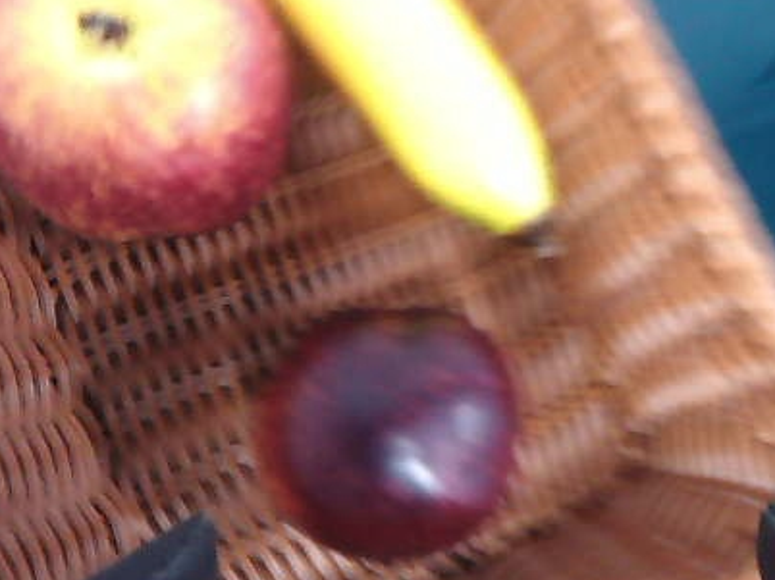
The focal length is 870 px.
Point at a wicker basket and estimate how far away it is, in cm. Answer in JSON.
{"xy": [669, 345], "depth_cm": 22.8}
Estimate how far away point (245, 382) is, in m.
0.236
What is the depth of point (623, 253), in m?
0.230
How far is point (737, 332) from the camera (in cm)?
21.0
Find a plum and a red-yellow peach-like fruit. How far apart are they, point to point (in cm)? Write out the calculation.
Plum: at (390, 428), depth ≈ 17.4 cm
Red-yellow peach-like fruit: at (126, 76), depth ≈ 17.7 cm
Offset in the image plane ≈ 8.9 cm
Depth offset = 17.7 - 17.4 = 0.3 cm
Straight-line distance = sqrt(offset in the image plane^2 + depth offset^2) = sqrt(8.9^2 + 0.3^2) = 8.9 cm
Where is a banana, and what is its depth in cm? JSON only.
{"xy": [371, 35], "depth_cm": 21.6}
